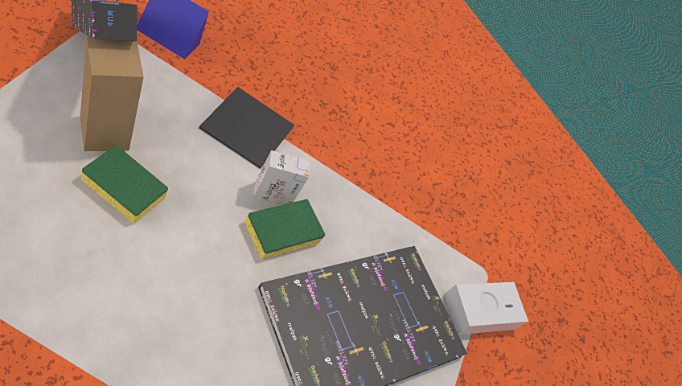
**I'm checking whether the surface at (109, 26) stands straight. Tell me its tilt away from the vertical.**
42°

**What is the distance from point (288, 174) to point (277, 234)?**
3.1 inches

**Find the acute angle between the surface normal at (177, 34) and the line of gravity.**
57°

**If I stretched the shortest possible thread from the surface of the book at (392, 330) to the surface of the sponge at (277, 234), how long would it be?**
1.3 inches

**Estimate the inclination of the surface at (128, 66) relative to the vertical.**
90°

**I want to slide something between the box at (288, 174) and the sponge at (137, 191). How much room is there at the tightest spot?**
4.6 inches

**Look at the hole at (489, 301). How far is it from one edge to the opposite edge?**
1.2 inches

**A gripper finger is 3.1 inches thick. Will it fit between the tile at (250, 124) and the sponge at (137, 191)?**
yes

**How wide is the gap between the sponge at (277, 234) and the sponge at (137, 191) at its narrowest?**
4.2 inches

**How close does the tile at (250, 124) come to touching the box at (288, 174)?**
0.9 inches

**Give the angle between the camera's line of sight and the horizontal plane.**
50°

